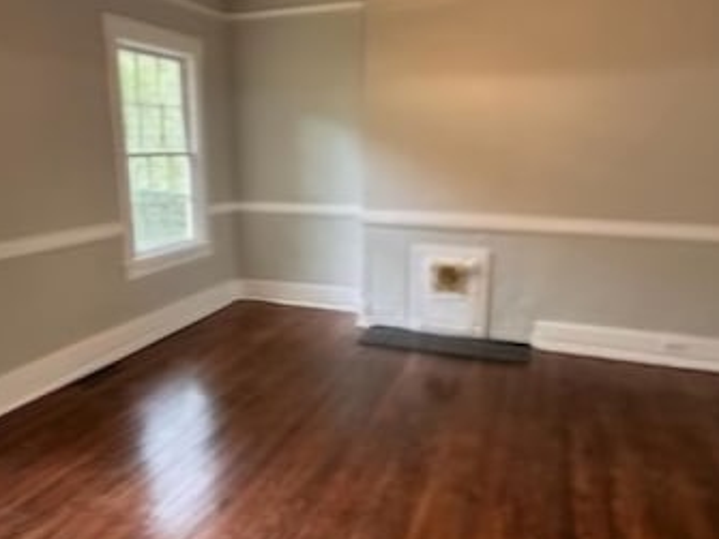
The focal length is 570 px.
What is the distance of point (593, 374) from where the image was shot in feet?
11.8

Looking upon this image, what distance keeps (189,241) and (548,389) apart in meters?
2.95

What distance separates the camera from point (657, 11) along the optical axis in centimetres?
349

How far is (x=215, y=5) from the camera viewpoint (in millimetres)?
4678

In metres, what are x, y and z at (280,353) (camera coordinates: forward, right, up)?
(3.93, -0.57, -0.59)

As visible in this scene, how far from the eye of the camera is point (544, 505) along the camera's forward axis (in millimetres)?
2308

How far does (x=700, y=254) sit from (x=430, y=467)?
2300mm

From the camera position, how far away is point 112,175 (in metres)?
3.69

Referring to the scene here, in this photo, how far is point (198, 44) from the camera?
447cm

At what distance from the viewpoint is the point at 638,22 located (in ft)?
11.6

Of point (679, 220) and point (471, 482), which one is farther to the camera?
point (679, 220)

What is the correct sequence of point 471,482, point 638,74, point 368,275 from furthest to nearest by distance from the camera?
point 368,275, point 638,74, point 471,482

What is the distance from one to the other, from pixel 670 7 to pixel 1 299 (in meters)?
4.13

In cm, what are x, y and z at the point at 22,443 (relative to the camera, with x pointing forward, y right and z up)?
(267, -166, -86)

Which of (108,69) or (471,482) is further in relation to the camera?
(108,69)

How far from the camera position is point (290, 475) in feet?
8.10

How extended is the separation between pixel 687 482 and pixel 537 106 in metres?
2.38

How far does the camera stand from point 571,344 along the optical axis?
3.97 meters

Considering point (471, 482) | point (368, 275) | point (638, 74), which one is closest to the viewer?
point (471, 482)

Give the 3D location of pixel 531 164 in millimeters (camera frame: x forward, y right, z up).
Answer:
(3881, 1131, 694)

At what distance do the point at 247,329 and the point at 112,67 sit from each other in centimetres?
207

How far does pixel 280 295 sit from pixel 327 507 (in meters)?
3.08

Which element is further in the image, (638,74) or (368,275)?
(368,275)
